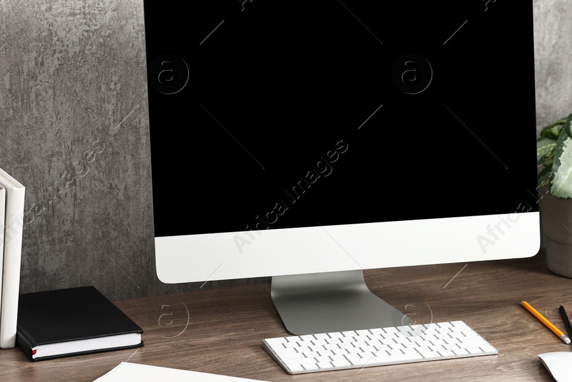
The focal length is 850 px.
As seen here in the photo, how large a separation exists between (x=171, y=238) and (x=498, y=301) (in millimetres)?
540

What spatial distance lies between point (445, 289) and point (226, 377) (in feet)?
1.66

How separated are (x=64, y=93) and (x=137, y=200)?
213 millimetres

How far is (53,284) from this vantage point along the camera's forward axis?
55.1 inches

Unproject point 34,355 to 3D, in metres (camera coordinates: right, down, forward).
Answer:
(-0.33, 0.21, 1.11)

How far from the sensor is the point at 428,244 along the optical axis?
1248mm

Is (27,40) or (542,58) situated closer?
(27,40)

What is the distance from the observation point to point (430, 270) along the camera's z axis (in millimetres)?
1516

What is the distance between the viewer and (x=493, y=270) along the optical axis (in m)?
1.50

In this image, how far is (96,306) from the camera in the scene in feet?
4.12

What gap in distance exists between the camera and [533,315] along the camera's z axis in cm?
128

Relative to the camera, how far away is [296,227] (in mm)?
1206

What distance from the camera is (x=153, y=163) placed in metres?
1.16

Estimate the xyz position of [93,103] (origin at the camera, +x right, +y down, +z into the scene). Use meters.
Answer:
(-0.31, -0.14, 1.38)

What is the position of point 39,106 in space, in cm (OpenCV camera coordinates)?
(-39, -13, 134)

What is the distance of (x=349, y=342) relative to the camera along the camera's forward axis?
1146mm

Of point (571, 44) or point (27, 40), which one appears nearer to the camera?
point (27, 40)

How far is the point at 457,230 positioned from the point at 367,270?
28 centimetres

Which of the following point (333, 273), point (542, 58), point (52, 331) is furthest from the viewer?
point (542, 58)

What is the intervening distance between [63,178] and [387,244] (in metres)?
0.54

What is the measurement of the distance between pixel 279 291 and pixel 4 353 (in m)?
0.41

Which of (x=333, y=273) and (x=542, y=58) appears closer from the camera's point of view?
(x=333, y=273)

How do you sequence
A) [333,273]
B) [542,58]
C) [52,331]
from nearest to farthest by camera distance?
[52,331]
[333,273]
[542,58]
